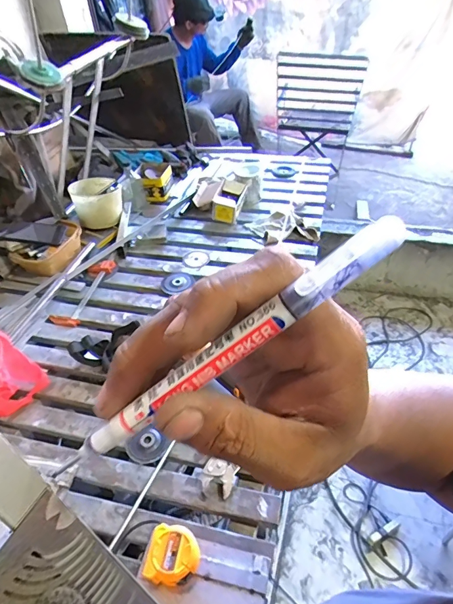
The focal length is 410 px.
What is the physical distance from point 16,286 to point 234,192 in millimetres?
739

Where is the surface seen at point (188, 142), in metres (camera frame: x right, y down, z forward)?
(-0.153, -0.647, 1.675)

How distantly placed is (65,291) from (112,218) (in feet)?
0.973

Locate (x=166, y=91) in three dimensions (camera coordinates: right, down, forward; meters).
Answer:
(-0.236, -0.825, 1.616)

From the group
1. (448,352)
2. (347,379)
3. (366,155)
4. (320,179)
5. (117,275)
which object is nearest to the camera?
(347,379)

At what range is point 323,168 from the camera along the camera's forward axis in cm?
153.2

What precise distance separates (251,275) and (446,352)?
1.979m

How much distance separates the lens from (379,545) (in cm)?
136.1

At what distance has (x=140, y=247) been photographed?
1.270 m

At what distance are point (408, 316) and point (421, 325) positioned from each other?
3.20 inches

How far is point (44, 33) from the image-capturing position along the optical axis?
1.610 m

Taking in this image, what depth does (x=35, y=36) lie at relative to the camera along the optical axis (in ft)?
5.091

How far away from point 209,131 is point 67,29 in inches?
35.29

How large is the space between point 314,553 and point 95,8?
242.7 cm

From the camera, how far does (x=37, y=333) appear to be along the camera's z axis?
106.7 cm

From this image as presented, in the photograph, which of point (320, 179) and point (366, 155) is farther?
point (366, 155)

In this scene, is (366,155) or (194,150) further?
(366,155)

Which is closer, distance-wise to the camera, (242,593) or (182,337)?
(182,337)

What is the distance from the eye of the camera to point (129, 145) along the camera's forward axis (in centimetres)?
171.2

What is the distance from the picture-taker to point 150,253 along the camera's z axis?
1.254 m

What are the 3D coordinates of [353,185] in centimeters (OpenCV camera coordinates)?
(76.3, -70.0, 247.5)

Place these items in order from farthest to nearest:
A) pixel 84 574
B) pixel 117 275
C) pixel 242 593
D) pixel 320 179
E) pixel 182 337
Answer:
pixel 320 179 → pixel 117 275 → pixel 242 593 → pixel 84 574 → pixel 182 337

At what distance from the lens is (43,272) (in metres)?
1.158
